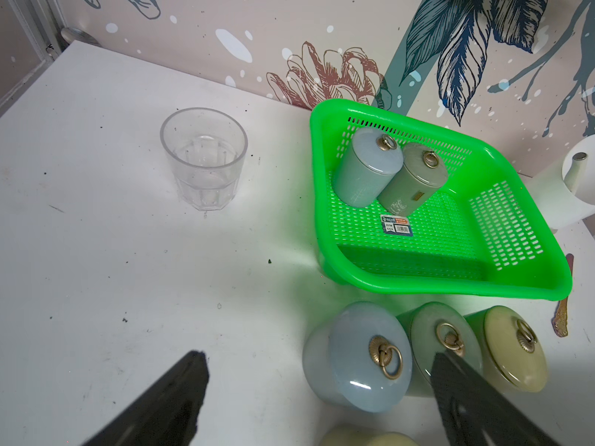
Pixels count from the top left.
Determine whether the pale blue-grey tea canister at x=371, y=163 is positioned to the right of the gripper in the frame.
a: Yes
b: No
-> a
How far does the sage-green canister at x=421, y=177 sit from the gripper fingertips?
a: 6.3 cm
b: 13.6 cm
c: 63.6 cm
d: 29.4 cm
-> d
Give me the range from the camera to the pale blue-grey tea canister at x=371, y=163.
a: 327.1 cm
b: 31.8 cm
c: 150.4 cm
d: 69.1 cm
-> b
Is the green basket at x=480, y=246 still farther away than 60 cm along the line the tool tip is pointing?
a: Yes
b: No
-> b
Give the lateral move that would center the gripper on the green basket at x=480, y=246.
a: right by 27.5 cm
b: left by 27.5 cm
-> a
